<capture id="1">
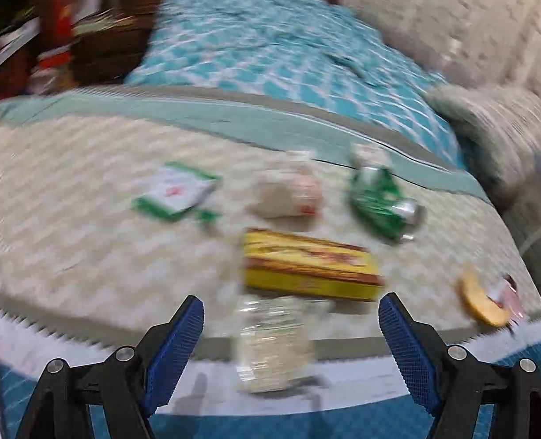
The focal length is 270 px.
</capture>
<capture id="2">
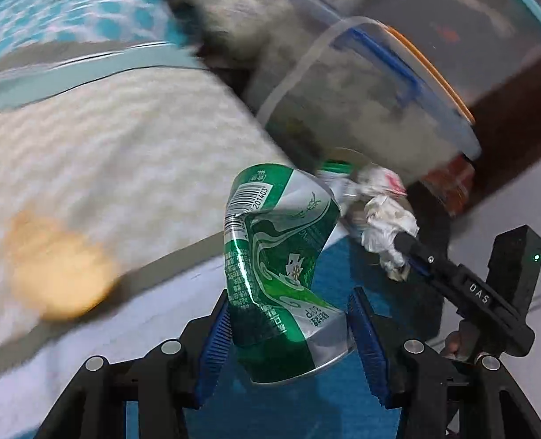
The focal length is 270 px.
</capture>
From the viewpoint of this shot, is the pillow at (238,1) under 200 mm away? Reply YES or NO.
NO
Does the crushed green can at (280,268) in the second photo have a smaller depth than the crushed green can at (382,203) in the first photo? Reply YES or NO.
YES
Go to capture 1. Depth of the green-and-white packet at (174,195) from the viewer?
~265 mm
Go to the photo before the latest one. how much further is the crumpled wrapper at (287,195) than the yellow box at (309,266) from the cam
~41 mm
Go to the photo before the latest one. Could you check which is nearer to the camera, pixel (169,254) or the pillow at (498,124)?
pixel (169,254)
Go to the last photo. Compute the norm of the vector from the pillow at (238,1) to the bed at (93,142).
~396 mm
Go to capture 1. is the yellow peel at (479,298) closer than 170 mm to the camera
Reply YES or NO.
NO
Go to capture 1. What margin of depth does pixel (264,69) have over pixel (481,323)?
~409 mm
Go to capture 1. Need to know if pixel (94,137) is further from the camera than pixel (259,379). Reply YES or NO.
YES
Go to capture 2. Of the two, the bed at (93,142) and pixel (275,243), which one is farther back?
the bed at (93,142)
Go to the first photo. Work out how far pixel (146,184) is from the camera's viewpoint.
~271 mm
